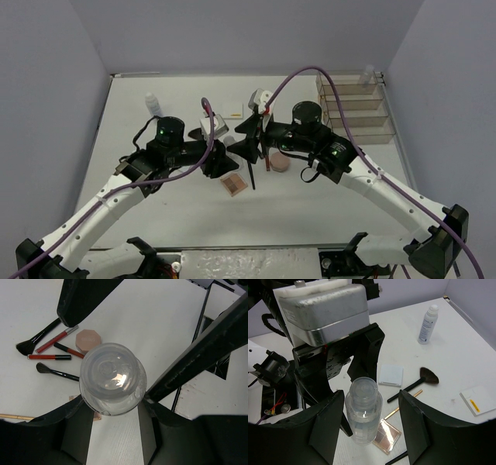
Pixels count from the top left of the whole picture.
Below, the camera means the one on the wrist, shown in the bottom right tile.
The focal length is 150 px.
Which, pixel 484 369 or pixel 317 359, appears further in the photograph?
pixel 484 369

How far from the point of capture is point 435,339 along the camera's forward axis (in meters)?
0.60

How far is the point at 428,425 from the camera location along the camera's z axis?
0.07 m

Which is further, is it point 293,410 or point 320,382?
point 293,410

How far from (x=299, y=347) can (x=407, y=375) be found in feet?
1.42

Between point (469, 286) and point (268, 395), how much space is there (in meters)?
0.88

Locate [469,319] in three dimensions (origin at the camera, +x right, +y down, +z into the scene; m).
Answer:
(0.433, -0.227, 0.664)

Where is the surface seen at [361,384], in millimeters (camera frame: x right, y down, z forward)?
(-8, 13, 153)

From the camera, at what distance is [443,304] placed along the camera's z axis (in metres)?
0.72

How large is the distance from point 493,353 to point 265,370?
74.1 cm

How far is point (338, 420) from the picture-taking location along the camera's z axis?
126mm

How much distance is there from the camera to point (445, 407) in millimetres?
454

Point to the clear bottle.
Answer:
(363,416)

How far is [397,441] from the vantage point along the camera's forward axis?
0.41m

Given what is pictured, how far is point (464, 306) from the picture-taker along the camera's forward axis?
68.5cm

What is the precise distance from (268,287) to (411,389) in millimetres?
438

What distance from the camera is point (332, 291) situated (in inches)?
3.21

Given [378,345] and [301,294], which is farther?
[378,345]
